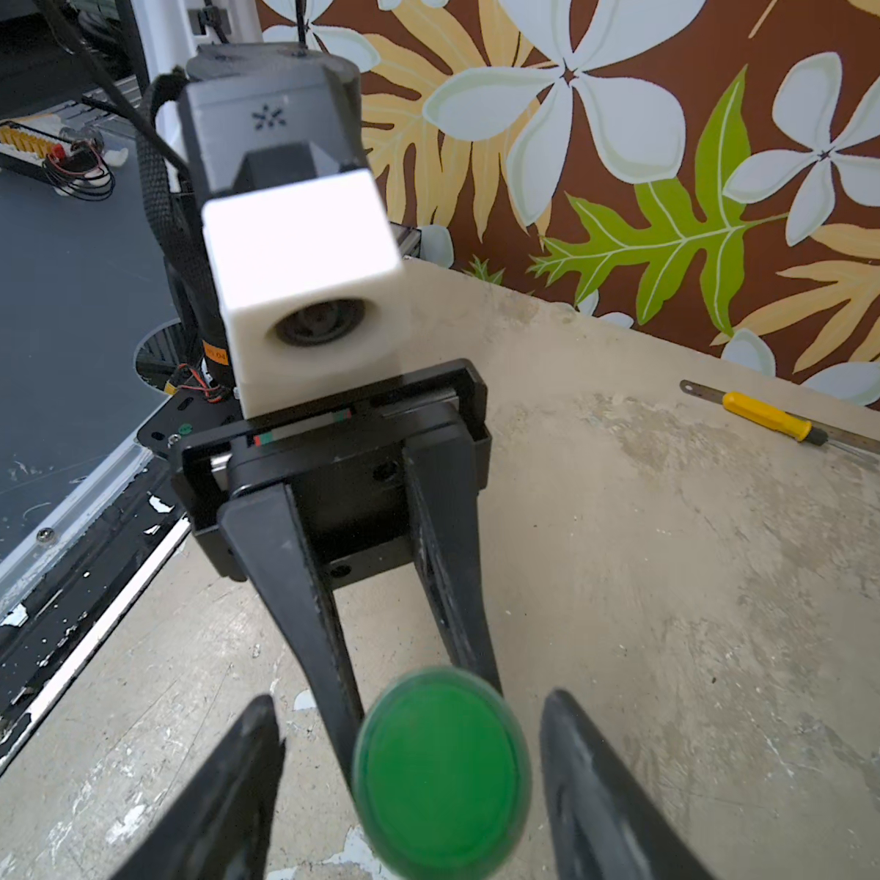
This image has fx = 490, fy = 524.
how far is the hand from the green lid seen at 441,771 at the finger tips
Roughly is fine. 1 cm
